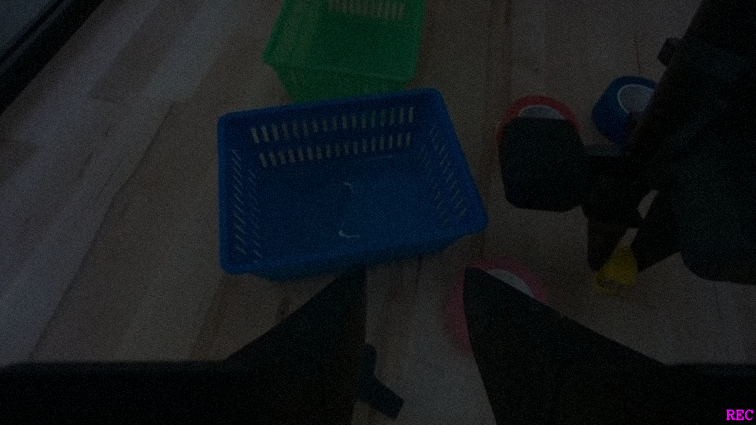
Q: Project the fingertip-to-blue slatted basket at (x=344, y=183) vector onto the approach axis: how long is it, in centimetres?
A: 19.3 cm
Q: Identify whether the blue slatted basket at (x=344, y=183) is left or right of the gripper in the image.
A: Left
